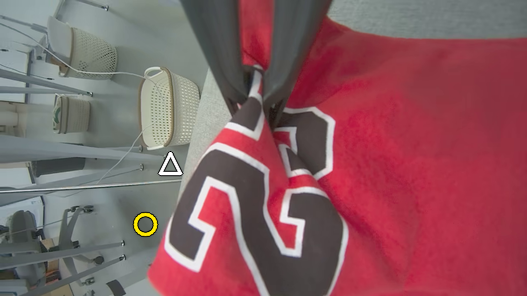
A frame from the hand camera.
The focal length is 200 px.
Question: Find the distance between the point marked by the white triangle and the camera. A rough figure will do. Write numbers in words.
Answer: one hundred ten centimetres

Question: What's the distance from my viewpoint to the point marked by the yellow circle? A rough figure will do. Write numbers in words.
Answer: one hundred twenty-four centimetres

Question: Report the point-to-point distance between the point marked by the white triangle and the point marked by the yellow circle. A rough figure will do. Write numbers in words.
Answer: forty-seven centimetres

